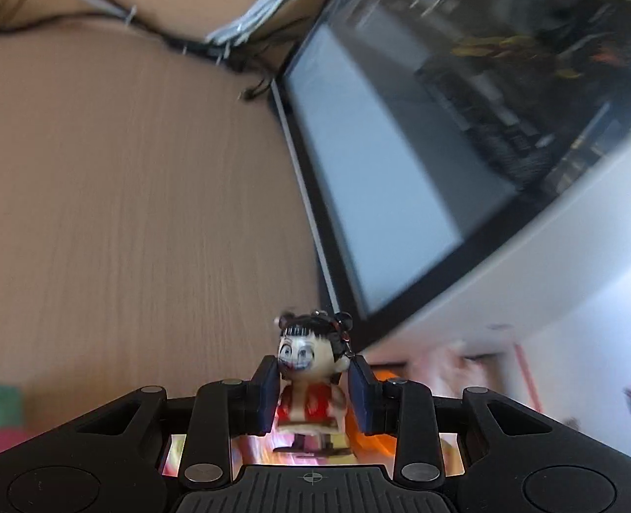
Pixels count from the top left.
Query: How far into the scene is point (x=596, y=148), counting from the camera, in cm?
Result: 12.0 cm
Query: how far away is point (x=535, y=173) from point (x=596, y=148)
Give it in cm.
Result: 3.5 cm
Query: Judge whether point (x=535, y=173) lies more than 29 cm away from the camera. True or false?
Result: False
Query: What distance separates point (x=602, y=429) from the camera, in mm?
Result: 231 mm
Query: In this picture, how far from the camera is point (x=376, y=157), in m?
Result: 0.268 m
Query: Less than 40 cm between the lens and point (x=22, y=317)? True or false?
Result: True
